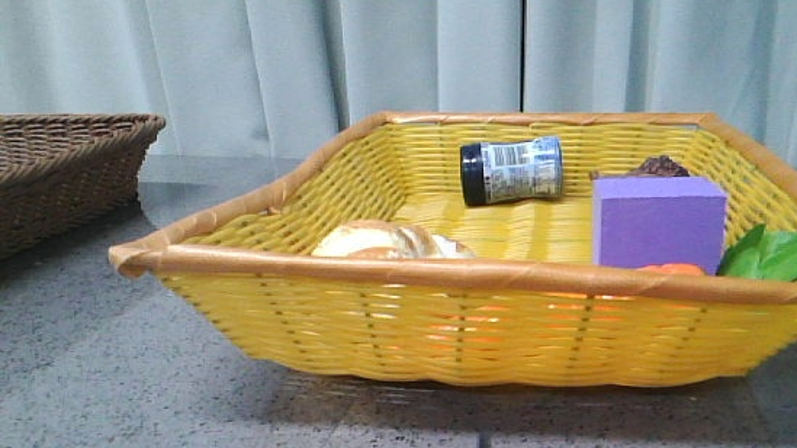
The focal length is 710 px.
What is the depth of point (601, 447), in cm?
28.4
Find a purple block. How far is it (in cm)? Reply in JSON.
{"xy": [649, 218], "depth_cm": 35.0}
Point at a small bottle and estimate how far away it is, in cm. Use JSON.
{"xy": [501, 173], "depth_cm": 55.1}
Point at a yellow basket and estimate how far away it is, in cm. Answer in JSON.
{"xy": [527, 315], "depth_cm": 26.4}
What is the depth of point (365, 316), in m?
0.273
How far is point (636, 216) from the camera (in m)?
0.351
